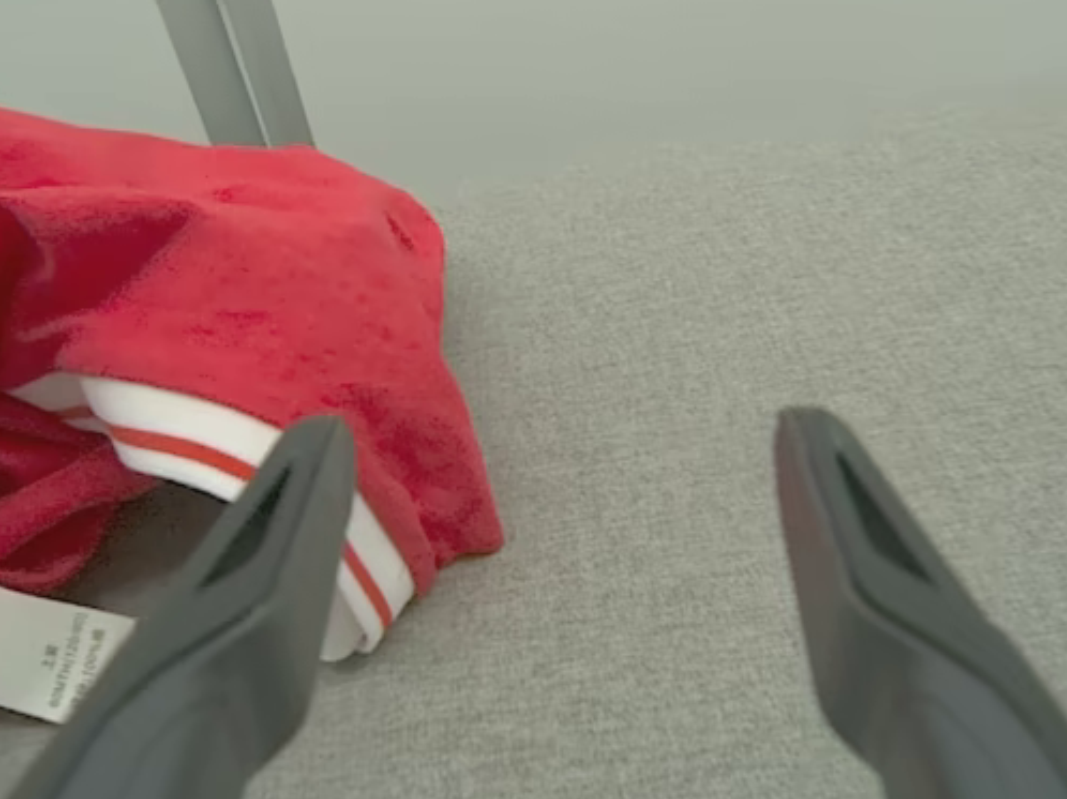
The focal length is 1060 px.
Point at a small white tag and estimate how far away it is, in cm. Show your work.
Position in the image: (43, 645)
Endpoints: (28, 715), (62, 602)
Size in the image = √((62 − 28)² + (715 − 602)²) = 118 px
Actual size ≈ 2.6 cm
Depth = focal length × actual size / size in the image = 1060 × 2.6 / 118 = 23.4 cm
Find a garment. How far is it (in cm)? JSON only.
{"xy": [16, 313], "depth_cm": 21.9}
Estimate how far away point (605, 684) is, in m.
0.220
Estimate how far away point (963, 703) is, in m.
0.075
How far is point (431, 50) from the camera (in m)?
0.726
